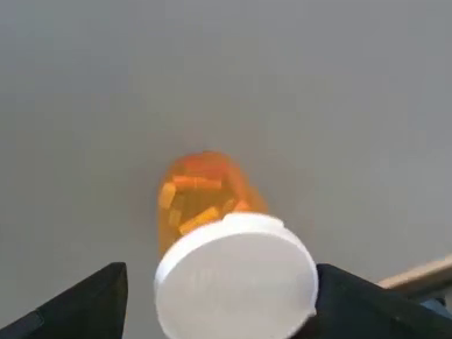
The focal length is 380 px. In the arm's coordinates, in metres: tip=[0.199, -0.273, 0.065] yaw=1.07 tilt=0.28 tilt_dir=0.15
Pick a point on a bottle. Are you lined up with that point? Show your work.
Bottle: pixel (237, 277)
Going straight down, the gripper lands at: (222, 278)
Gap right in the picture ≈ 0.002 m
Gap up in the picture ≈ 0.006 m
Picture right, in the arm's axes = (cos(yaw), sin(yaw)) = (cos(1.07), sin(1.07)) = (0.480, 0.877)
Picture up, in the arm's axes = (-sin(yaw), cos(yaw)) = (-0.877, 0.480)
Move = gap right × picture right + gap up × picture up = 0.002 × (0.480, 0.877) + 0.006 × (-0.877, 0.480) = (-0.004, 0.005) m
Target = tip + move = (0.199, -0.273) + (-0.004, 0.005) = (0.195, -0.268) m
Distance to move = √((-0.004)² + 0.005²) = 0.006 m
Lined up (within 0.02 m)? 0.006 < 0.02, so yes
